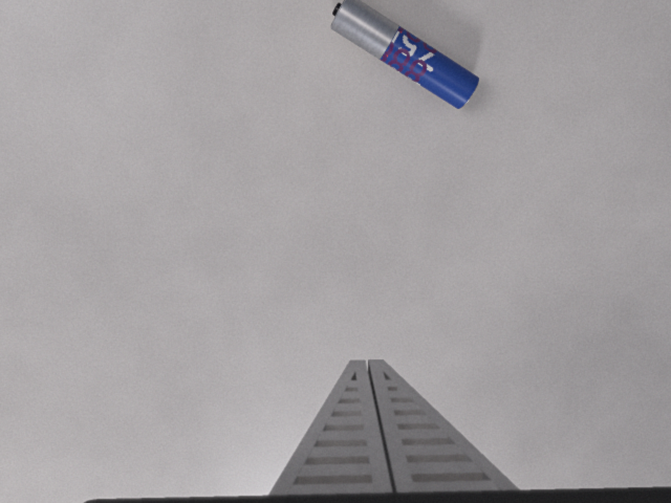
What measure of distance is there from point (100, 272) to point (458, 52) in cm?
13.2

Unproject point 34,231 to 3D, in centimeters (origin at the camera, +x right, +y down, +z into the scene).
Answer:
(-9.7, -0.7, 17.8)

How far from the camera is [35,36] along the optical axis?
0.161 m

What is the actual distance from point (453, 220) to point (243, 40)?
84 millimetres

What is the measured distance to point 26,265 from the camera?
18.2 centimetres

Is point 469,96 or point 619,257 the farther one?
point 619,257

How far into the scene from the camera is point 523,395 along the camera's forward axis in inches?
7.79

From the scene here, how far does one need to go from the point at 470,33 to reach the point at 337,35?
0.127ft

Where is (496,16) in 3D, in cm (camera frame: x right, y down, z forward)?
(4.7, -6.8, 16.1)

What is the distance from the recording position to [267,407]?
7.80 inches

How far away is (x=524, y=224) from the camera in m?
0.179

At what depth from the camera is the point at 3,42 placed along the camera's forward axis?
0.162 meters

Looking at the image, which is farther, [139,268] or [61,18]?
[139,268]

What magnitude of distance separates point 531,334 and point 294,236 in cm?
8.8

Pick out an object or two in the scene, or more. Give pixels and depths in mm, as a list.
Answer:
- battery (404, 51): 154 mm

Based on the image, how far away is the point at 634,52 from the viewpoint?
16.4 cm

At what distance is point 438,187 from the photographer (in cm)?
17.6
